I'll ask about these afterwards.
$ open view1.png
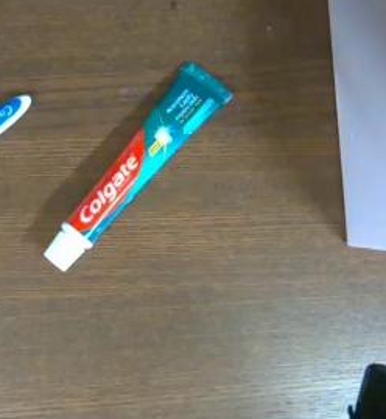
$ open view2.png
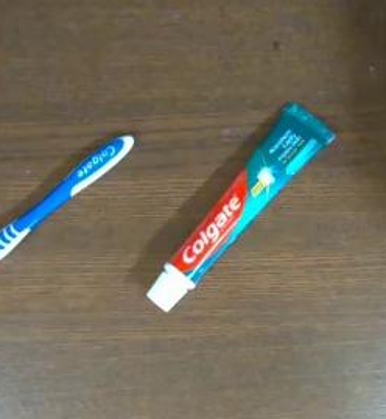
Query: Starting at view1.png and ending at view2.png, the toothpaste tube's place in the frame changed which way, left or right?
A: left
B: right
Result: B: right
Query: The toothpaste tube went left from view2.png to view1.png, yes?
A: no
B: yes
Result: B: yes
